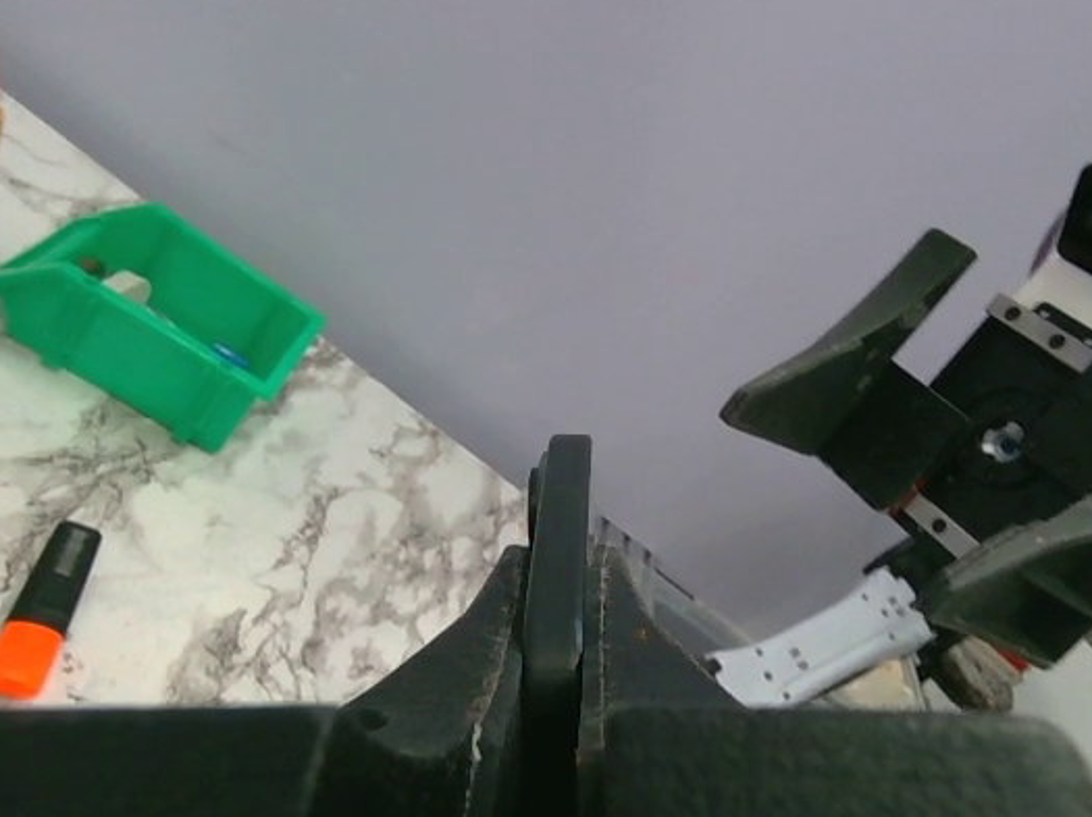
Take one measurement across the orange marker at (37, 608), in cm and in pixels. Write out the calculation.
True size ≈ 2.8 cm
Edges: (17, 598), (69, 623)
Apparent size = √((69 − 17)² + (623 − 598)²) = 58 px
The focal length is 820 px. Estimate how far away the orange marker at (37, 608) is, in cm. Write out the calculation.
Distance = focal length × true size / apparent size = 820 × 2.8 / 58 = 39.6 cm
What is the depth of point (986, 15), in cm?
57.1
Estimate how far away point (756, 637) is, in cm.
90.3
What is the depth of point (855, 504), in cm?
79.6
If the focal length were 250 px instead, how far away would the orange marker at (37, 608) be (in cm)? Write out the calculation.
Distance = focal length × true size / apparent size = 250 × 2.8 / 58 = 12.1 cm
